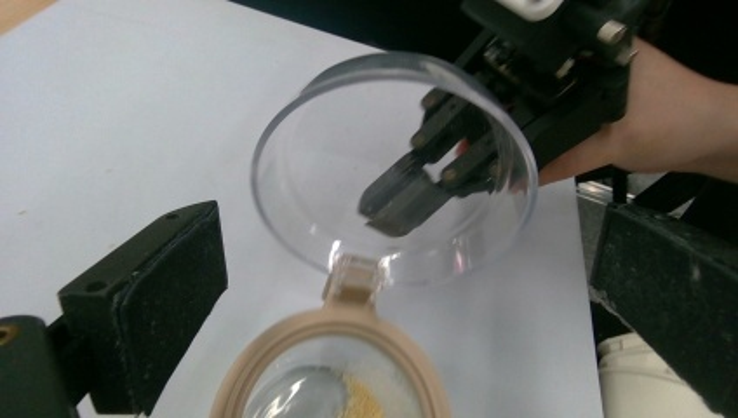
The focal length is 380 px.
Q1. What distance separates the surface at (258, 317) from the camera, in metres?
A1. 0.222 m

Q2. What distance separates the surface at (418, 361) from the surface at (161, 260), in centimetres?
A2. 10.0 cm

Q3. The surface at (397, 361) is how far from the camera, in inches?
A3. 5.5 in

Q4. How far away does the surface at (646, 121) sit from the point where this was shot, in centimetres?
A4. 18.3 cm

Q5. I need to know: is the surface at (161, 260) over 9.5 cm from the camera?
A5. no

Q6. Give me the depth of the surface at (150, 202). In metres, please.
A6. 0.248 m

